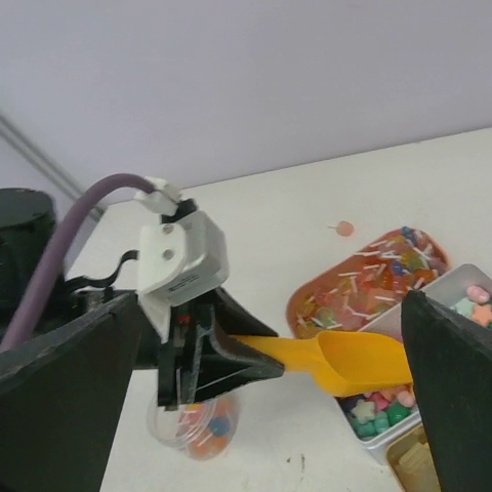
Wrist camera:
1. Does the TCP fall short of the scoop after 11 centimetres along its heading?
no
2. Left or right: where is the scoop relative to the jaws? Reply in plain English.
The scoop lies to the gripper's right.
